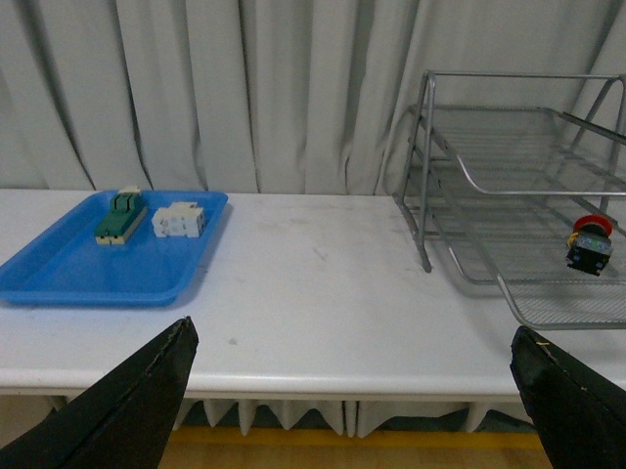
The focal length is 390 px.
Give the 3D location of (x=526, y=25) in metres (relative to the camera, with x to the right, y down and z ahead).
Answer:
(0.349, -0.350, 0.630)

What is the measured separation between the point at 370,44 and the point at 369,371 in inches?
20.68

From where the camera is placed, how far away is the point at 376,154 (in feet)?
2.508

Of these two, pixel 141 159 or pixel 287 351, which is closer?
pixel 287 351

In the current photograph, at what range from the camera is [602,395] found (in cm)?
7.4

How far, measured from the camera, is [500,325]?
1.584ft

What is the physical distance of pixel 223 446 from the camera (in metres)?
1.147

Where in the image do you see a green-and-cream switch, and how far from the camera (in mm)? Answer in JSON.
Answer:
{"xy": [121, 215], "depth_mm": 662}

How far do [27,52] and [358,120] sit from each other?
1.875ft

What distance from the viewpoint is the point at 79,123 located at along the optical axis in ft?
2.367

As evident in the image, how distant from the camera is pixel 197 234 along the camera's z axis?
658 millimetres

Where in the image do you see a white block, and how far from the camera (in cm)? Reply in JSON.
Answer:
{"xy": [178, 219], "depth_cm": 64.5}

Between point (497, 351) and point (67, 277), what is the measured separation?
58.7cm

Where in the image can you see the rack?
[427,176]

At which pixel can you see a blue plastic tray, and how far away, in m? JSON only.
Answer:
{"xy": [87, 265], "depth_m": 0.588}

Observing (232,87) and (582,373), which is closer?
(582,373)

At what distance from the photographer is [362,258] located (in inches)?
24.13

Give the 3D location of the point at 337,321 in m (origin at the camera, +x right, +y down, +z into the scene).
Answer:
(0.032, 0.102, 0.487)

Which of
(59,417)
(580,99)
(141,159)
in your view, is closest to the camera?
(59,417)

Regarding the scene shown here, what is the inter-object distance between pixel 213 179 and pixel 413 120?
407mm

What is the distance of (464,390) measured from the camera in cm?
40.2
